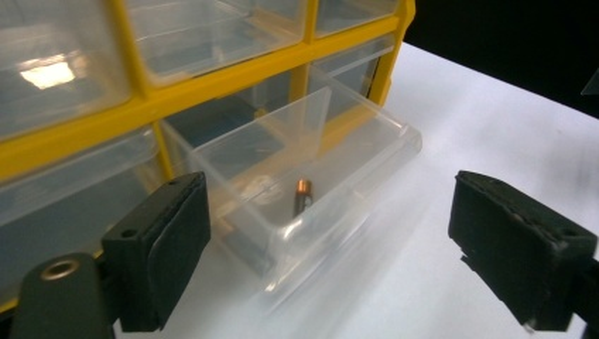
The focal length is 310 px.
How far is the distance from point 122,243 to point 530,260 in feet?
0.284

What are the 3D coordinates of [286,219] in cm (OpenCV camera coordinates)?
(-1.1, 4.2, 25.6)

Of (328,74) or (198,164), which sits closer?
(198,164)

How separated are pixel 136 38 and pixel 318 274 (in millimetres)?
185

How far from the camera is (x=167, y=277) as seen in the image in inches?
2.77

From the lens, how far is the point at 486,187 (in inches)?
3.21

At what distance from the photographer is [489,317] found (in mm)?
218

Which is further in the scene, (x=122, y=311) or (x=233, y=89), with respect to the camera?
(x=233, y=89)

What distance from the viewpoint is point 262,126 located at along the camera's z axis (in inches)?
7.83

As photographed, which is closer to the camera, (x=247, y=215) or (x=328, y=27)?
(x=247, y=215)

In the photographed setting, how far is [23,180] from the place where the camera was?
0.129m

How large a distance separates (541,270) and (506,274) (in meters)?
0.011

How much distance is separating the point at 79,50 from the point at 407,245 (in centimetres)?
24.7

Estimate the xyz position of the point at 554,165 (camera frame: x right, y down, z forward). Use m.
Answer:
(0.289, -0.004, 0.345)

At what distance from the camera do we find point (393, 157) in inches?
6.96

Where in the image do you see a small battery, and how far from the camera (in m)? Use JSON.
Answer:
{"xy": [304, 195], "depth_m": 0.262}

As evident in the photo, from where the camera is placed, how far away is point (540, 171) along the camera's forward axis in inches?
13.24

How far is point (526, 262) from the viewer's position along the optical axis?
68 millimetres
